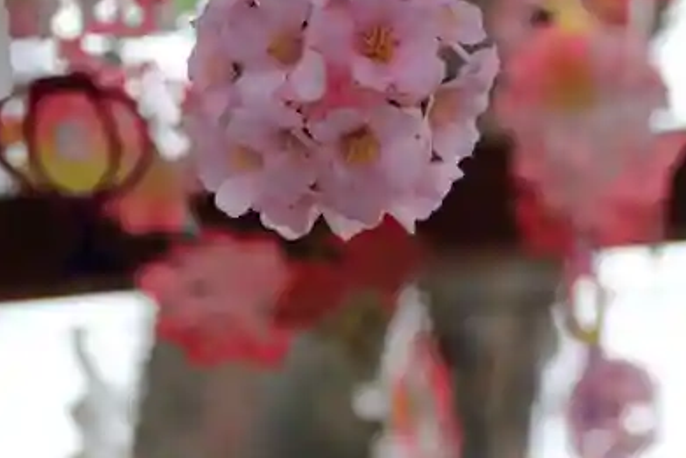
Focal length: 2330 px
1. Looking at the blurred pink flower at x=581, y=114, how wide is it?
0.080 metres
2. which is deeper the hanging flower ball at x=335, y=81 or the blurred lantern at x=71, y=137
The blurred lantern
